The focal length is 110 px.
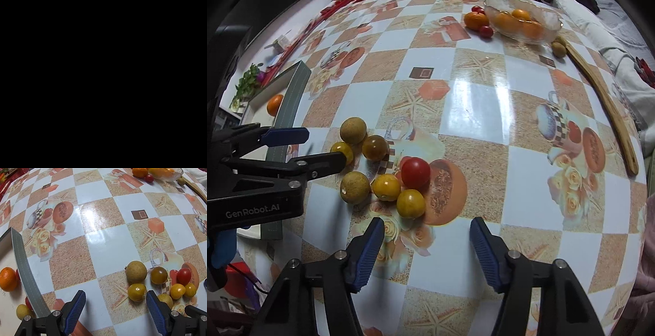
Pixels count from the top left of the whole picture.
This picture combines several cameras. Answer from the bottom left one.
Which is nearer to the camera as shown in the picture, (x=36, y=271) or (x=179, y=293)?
(x=179, y=293)

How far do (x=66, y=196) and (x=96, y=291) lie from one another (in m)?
0.186

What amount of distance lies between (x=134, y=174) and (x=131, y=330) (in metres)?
0.306

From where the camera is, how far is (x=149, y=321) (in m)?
0.111

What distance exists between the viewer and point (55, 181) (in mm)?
219

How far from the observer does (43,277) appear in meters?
0.140

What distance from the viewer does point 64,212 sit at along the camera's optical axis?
0.576 feet

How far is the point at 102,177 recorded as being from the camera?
0.207 metres

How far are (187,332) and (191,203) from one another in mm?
273

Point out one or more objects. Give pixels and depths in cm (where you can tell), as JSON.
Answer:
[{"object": "grey-rimmed tray", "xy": [21, 256]}, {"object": "brown longan", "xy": [136, 272], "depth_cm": 11.4}, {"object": "red tomato", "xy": [184, 276], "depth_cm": 11.3}]

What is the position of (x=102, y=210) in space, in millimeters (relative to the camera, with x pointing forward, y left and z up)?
(171, 3, 70)

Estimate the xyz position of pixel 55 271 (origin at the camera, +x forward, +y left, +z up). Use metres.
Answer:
(0.142, 0.069, -0.026)

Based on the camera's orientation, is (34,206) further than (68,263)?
Yes

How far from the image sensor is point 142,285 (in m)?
0.113

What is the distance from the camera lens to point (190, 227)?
15.6 centimetres

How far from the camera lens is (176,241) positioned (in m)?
0.147

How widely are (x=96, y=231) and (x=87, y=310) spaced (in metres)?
0.112
